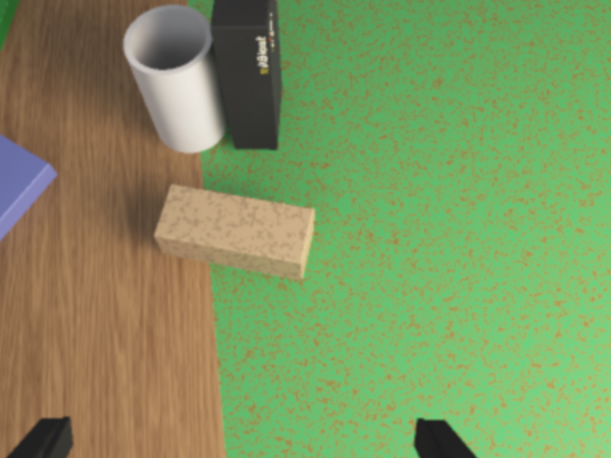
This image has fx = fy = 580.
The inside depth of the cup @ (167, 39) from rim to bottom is 68 millimeters.
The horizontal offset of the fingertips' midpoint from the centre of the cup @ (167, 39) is 227 millimeters.
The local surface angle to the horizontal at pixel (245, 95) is 90 deg.
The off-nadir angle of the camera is 26 deg.
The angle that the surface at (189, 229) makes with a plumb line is 90 deg.
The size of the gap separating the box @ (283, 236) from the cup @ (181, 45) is 38 millimeters.
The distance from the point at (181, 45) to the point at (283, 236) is 135 millimeters.
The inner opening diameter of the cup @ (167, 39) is 42 millimeters.
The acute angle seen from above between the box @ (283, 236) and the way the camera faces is 78 deg.
